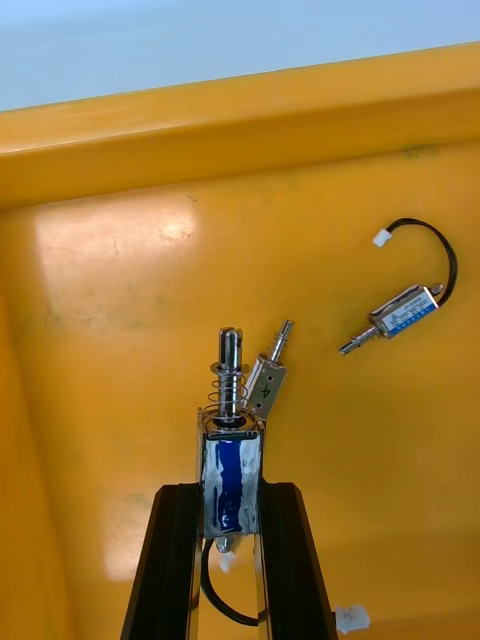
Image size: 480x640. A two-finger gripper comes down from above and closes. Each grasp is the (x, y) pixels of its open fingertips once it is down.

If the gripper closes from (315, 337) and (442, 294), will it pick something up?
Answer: Yes

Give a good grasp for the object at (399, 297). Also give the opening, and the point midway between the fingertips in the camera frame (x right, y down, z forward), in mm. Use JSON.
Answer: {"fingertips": [[360, 293], [396, 349]], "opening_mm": 36, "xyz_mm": [79, 6, 209]}

